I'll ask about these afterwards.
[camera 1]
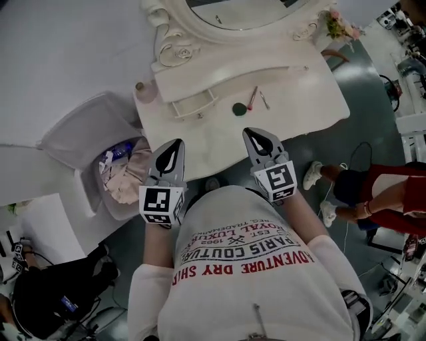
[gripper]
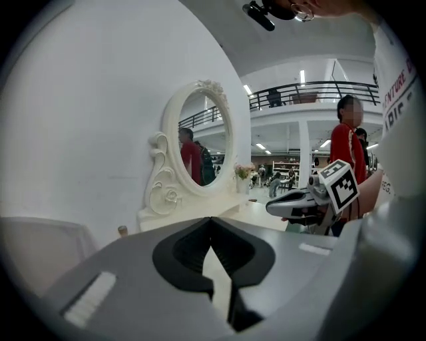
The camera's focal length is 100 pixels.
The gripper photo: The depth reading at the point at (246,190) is 91.2 centimeters.
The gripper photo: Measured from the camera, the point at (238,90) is 90.9 centimeters away.
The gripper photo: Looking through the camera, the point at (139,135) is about 31.1 centimeters away.
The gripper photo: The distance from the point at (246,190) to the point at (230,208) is 45.3 centimeters.
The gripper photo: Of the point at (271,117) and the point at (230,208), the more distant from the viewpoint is the point at (271,117).
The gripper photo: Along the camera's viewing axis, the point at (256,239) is 6.1 centimeters out.
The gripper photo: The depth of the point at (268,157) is 586.3 centimeters.
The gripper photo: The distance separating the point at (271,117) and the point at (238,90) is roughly 248.2 centimeters.
